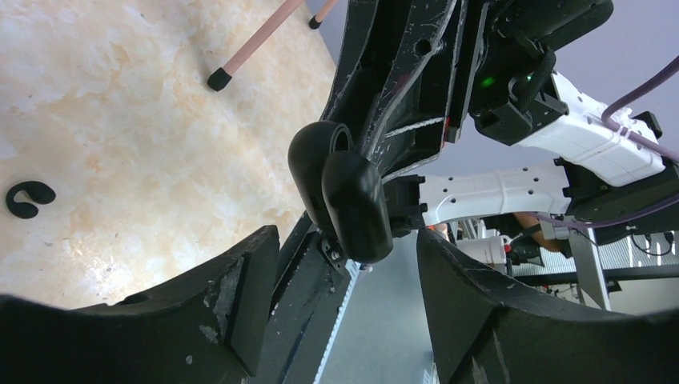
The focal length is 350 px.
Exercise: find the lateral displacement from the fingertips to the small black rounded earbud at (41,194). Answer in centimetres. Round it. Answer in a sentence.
The side offset from the fingertips to the small black rounded earbud at (41,194) works out to 22 centimetres left.
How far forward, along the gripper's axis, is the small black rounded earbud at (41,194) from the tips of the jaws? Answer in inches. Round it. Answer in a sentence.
Counting only the direction the gripper points, the small black rounded earbud at (41,194) is ahead of the jaw tips by 3 inches.
